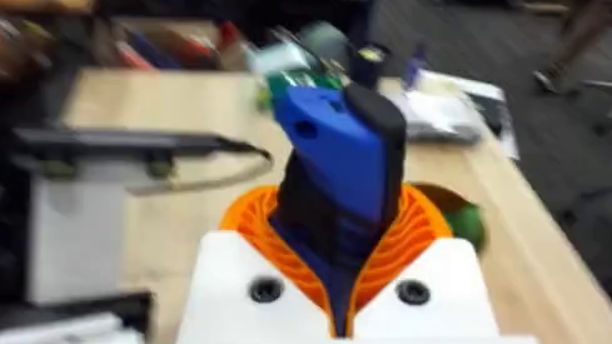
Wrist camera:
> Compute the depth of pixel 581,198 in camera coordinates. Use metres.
2.007 m
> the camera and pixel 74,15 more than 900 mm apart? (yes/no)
yes
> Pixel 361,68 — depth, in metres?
0.874 m
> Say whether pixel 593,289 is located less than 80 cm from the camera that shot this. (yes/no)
yes
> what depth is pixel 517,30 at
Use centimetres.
351.3 cm
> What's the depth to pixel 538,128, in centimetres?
250.1 cm
